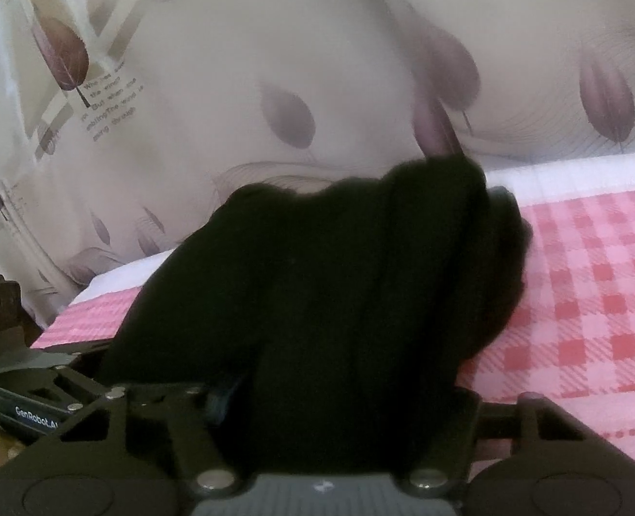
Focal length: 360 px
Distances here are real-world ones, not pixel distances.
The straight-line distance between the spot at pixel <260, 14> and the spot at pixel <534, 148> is 284 mm.
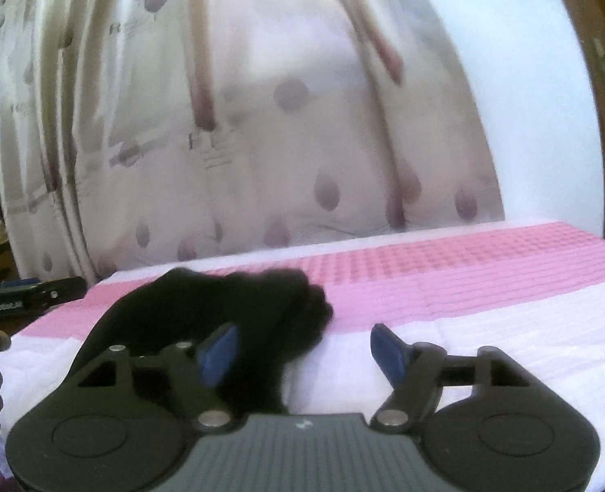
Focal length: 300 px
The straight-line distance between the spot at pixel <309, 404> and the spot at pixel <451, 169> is 573 mm.
